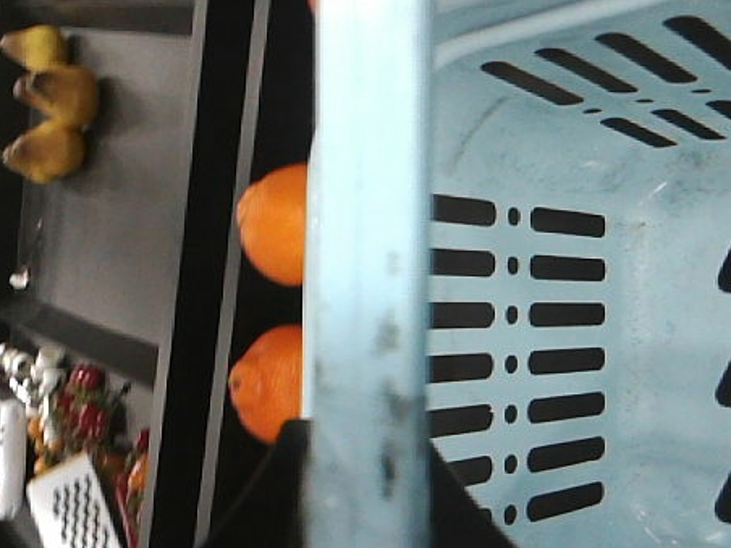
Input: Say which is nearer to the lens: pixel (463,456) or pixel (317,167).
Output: pixel (317,167)
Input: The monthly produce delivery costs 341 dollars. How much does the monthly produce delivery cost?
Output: 341 dollars
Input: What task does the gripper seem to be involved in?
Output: It seems to be moving fruit between the dark display and a plastic container.
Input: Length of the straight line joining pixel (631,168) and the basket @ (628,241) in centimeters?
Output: 3.1cm
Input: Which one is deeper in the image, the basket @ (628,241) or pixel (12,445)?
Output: pixel (12,445)
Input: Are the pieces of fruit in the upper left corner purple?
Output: No, the fruit in the upper left corner is yellow-brown.
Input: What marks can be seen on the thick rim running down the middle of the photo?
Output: Dark smudges and scuffs
